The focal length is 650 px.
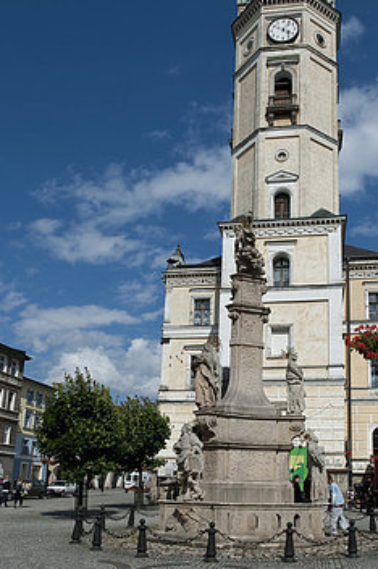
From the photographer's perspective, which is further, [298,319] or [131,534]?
[298,319]

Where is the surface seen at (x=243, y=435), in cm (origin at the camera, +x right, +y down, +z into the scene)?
(129, 354, 1559)

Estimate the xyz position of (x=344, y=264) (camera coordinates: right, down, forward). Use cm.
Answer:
(1043, -137, 4315)

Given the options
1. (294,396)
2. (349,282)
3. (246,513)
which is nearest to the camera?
(246,513)

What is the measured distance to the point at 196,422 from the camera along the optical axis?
15672 millimetres

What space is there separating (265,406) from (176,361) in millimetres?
26814

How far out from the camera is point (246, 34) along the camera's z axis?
44.8 meters

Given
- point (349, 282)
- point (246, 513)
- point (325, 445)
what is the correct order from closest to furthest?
point (246, 513), point (325, 445), point (349, 282)

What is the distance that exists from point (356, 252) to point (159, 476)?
21.0 m

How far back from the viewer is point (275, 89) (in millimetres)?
42432

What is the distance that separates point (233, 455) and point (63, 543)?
4.74 m

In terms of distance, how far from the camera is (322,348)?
3779 centimetres

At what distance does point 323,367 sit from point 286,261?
22.8ft

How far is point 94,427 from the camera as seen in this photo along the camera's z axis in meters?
24.3

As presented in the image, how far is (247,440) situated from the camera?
15.6 meters

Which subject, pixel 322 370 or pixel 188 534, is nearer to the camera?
pixel 188 534

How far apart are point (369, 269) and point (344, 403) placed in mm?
9755

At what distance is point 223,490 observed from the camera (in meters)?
15.1

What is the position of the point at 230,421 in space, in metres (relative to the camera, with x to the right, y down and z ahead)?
(0.98, 3.19, 15.52)

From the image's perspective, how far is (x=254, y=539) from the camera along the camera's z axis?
14.6m

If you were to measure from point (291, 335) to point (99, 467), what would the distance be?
685 inches

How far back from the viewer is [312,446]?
17.8 meters
